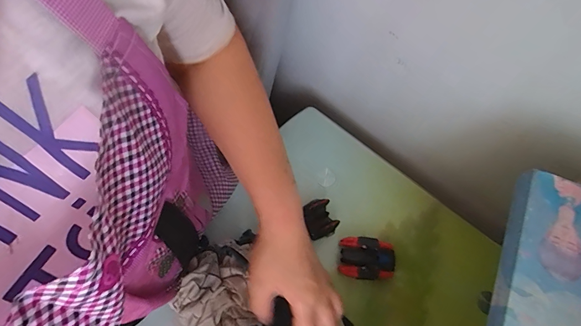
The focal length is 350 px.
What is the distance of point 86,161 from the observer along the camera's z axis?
187 millimetres

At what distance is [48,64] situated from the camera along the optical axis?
6.72 inches

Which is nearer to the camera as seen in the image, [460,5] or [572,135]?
[460,5]

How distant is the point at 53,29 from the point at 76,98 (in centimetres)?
3.4

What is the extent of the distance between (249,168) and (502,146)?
35.9cm

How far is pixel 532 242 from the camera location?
0.297 meters

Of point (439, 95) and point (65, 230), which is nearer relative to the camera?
point (65, 230)

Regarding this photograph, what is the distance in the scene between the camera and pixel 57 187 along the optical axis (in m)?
0.185

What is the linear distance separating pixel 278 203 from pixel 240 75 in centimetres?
13.2

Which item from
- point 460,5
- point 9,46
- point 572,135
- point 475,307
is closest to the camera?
point 9,46

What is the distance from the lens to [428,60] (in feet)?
1.403

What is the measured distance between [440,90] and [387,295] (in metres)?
0.296

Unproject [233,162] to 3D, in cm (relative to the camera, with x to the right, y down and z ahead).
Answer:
(-5.9, 0.0, 35.9)

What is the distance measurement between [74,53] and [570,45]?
0.368m

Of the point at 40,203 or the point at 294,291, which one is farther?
the point at 294,291

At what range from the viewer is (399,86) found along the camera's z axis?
494 mm

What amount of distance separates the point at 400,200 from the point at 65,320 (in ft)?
1.526

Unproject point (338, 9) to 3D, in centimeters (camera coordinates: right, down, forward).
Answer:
(6.4, -20.2, 45.5)

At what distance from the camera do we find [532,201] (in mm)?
309

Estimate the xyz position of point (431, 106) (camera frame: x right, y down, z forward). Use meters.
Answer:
(0.200, -0.080, 0.491)

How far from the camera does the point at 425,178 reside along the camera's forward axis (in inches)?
23.49

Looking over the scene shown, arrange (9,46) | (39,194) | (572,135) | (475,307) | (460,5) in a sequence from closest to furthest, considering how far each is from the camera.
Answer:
(9,46), (39,194), (460,5), (572,135), (475,307)

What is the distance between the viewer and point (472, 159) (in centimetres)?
52.3
